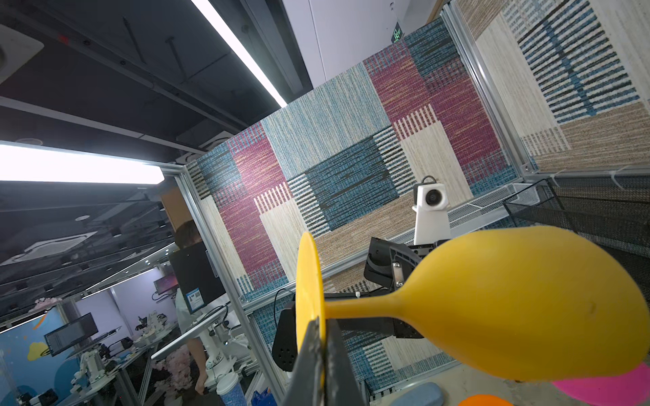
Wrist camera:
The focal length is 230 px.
> Depth of the spot at (570, 87) from the viewer (cm)? Answer in JSON.
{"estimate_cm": 49.3}
> From the camera's point of view, which is nearer: the spot at (315, 31) or the spot at (443, 338)? Answer in JSON.
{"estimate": "spot at (443, 338)"}
> What is the true 3D distance from the spot at (315, 31) to the spot at (438, 20) (cm)? Answer in JSON.
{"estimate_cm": 187.7}
> Based on this photo, what's the distance between the spot at (545, 179) and the spot at (175, 268) (cm)? Answer in JSON.
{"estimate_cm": 119.9}
> Need depth of the spot at (175, 268) from the camera. Use cm. Answer in JSON.
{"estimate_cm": 84.4}
> What is the Euclidean distance between the spot at (570, 87) and the spot at (448, 168) (cm)? Answer in JSON.
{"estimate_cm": 31.0}
> Where along the depth axis is the spot at (448, 168), counting from the camera (cm)? Answer in JSON.
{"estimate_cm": 74.4}
